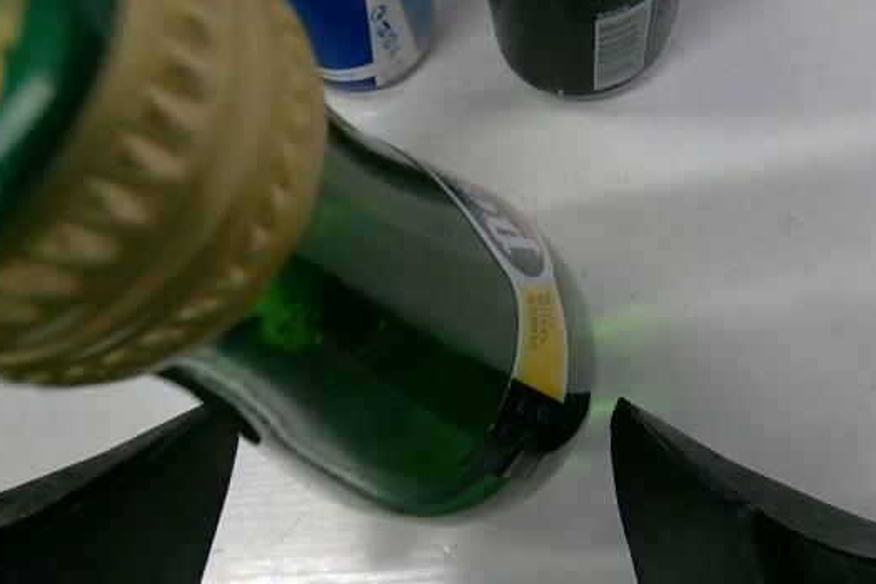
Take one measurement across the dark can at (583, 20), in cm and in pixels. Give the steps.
Physical size ≈ 5.1 cm
Edges: (494, 20), (673, 20)
Size in the image = 673 − 494 = 179 px
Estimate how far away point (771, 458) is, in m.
0.187
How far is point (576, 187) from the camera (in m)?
0.210
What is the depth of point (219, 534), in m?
0.215
